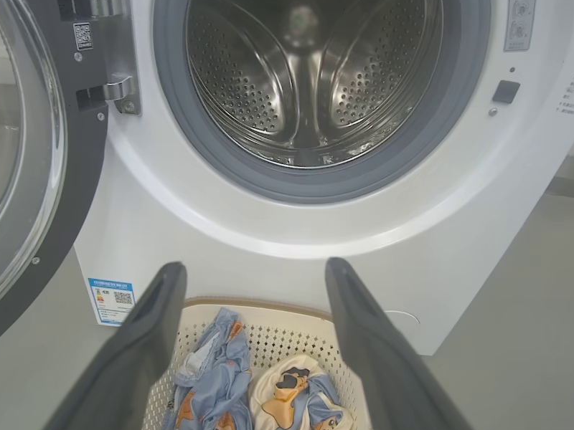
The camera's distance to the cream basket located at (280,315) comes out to 0.508m.
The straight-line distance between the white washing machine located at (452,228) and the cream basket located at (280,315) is 0.255m.
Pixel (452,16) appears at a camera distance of 0.329m.
